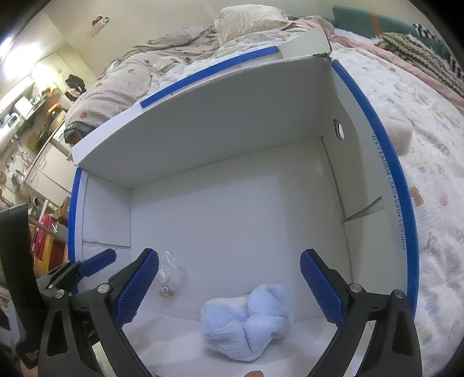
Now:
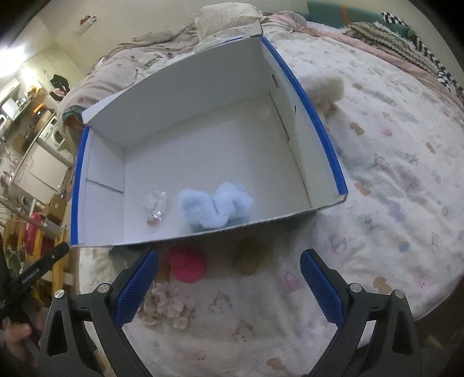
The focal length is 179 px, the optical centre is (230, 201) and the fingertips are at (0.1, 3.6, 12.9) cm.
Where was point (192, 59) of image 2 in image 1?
[227, 80]
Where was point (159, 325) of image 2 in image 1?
out of view
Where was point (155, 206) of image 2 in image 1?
[169, 279]
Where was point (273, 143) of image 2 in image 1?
[325, 218]
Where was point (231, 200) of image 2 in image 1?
[268, 332]
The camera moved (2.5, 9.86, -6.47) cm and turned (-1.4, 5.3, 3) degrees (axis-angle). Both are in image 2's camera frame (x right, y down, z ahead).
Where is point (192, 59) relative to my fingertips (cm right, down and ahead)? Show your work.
Same point in image 1: (227, 80)
Lens distortion: too large to triangulate
Depth ≈ 18.5 cm
Right of the camera ≈ -5.3 cm
Down from the camera ≈ -19.6 cm
From the fingertips = (right, down, depth) - fingertips = (-5.3, -19.6, 18.5) - (0.1, 3.6, 12.9) = (-5.4, -23.2, 5.6) cm
Between the fingers? no
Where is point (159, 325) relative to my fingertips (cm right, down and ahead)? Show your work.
Same point in image 1: out of view, so can't triangulate
Depth ≈ 19.7 cm
Right of the camera ≈ -10.2 cm
Down from the camera ≈ 17.9 cm
From the fingertips = (right, down, depth) - fingertips = (-10.2, 17.9, 19.7) - (0.1, 3.6, 12.9) = (-10.3, 14.3, 6.8) cm
Between the fingers? no
